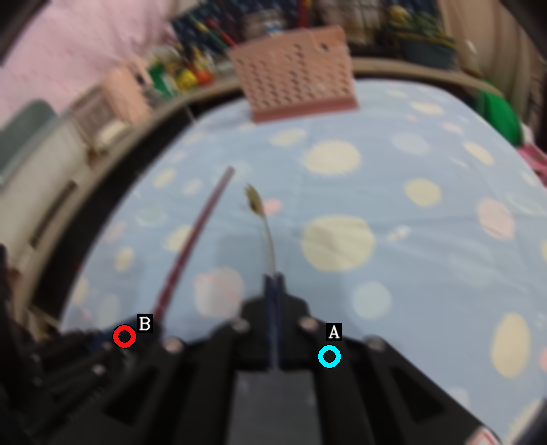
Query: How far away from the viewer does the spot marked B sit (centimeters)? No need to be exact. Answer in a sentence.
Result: I'd estimate 10 centimeters.
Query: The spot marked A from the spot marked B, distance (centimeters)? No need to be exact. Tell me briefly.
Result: Somewhere around 13 centimeters.
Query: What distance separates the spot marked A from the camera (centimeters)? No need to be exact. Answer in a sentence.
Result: The depth is 6 centimeters.
